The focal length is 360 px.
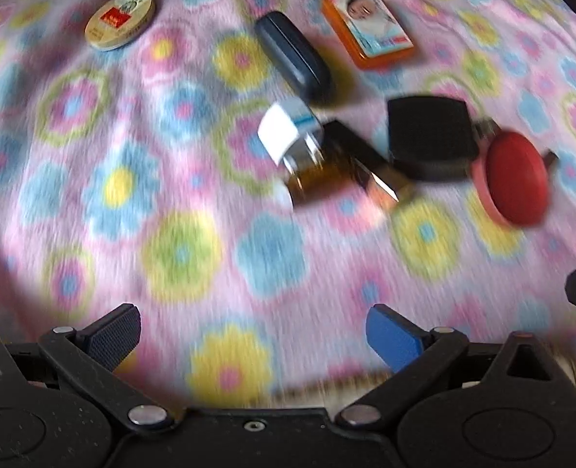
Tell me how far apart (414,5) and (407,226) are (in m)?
0.26

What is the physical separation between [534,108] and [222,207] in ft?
1.08

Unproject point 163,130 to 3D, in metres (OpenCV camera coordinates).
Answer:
(-0.091, -0.077, 0.249)

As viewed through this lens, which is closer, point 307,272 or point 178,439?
point 178,439

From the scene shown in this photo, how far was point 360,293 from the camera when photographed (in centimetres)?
21.0

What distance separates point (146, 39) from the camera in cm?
27.1

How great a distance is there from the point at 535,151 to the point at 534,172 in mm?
16

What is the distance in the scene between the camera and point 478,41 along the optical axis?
31.3cm

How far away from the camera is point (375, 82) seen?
0.953 feet

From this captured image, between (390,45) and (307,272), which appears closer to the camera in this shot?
(307,272)

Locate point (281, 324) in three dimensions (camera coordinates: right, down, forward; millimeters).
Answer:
(-3, 52, 203)

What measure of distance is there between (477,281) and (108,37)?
358mm

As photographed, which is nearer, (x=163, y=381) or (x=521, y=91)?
(x=163, y=381)

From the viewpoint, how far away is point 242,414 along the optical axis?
0.06m

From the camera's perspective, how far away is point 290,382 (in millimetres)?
194

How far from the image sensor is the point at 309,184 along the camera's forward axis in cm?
22.9

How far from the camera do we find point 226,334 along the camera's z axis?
20.0 centimetres

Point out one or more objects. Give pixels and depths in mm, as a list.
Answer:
- white-capped amber bottle (297,145): 233 mm
- flowered blanket (165,179): 234 mm
- orange tin (367,26): 276 mm
- black compact (430,138): 231 mm
- dark blue case (292,58): 242 mm
- round tin (120,21): 267 mm
